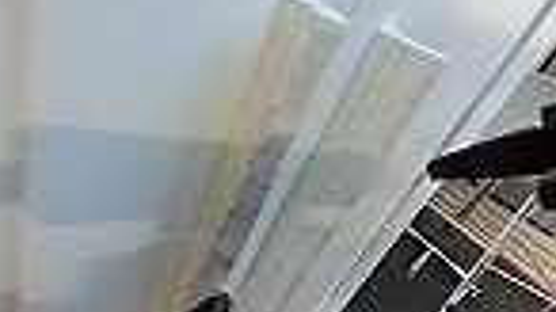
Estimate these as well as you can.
Prompt: What's the depth of pixel (462, 119) in this frame? Answer in cm. Roughly is fine. Say it as you would aloud.
Response: thirty-nine centimetres

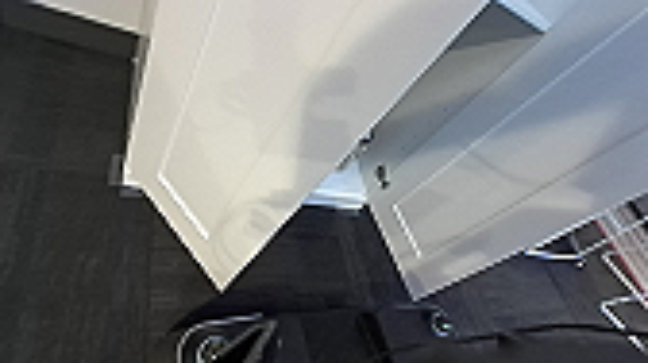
Prompt: What's the depth of pixel (406, 179) in this frame? Answer in cm. Roughly is fine. Say it as you would aloud.
Response: one hundred fourteen centimetres

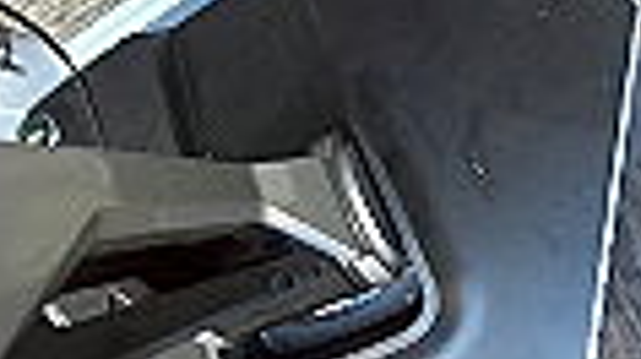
Prompt: What's the depth of pixel (638, 318) in this frame? Answer in cm. Roughly is fine. Say it as you would aloud.
Response: sixty centimetres

